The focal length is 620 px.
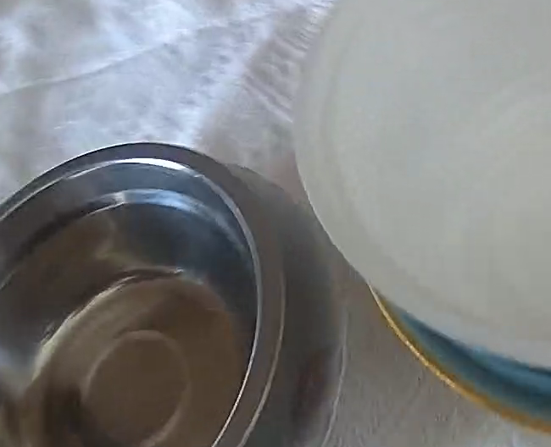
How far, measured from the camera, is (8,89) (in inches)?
16.01

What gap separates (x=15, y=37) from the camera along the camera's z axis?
0.417 metres

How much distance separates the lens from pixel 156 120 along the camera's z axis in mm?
365

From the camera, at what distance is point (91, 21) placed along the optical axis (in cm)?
40.5

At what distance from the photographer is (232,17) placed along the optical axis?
0.377 metres

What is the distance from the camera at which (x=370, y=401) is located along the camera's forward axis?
9.19 inches

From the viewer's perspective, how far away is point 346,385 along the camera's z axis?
0.241 metres

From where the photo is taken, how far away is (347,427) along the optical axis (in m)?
0.231

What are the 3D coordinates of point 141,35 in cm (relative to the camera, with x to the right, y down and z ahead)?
(-8.6, -12.4, 39.2)

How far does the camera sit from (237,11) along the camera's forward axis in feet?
1.237

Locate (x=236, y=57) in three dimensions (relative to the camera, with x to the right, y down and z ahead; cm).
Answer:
(-2.2, -9.9, 36.8)
